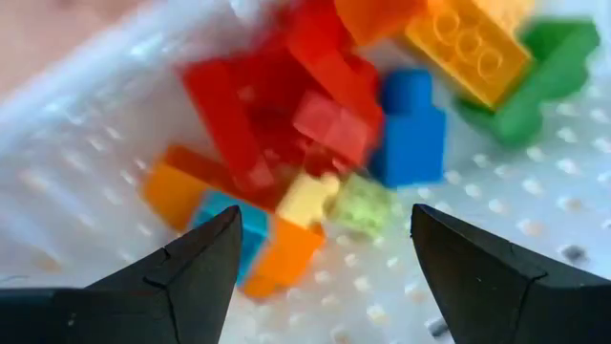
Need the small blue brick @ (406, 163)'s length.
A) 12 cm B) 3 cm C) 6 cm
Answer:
C
